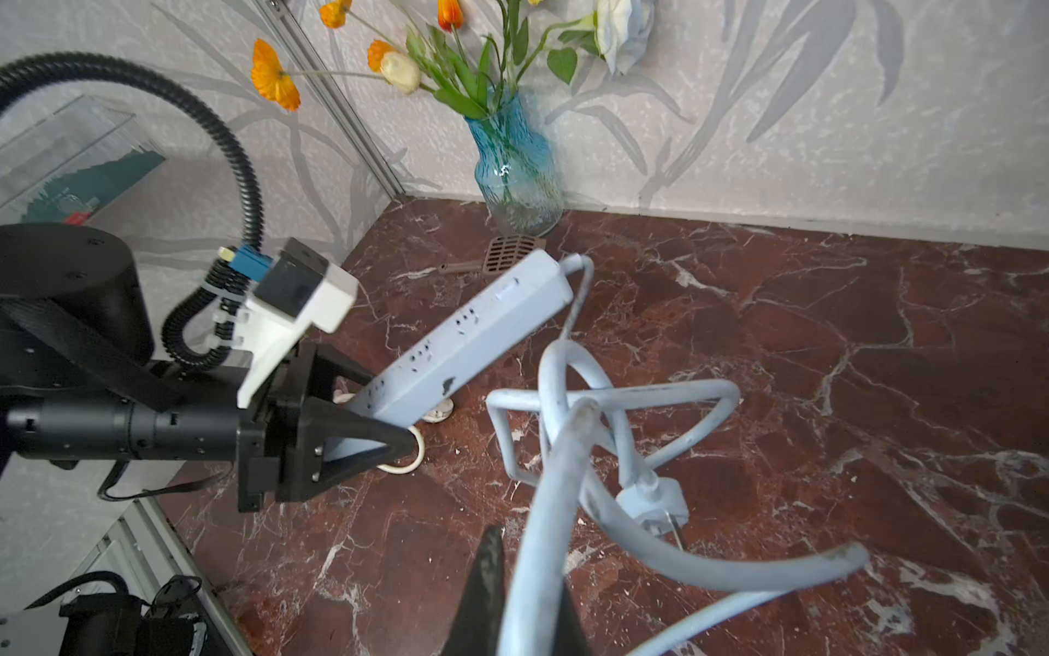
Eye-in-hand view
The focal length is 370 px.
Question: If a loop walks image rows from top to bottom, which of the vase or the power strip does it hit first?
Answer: The vase

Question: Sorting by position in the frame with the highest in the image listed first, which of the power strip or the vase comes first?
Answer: The vase

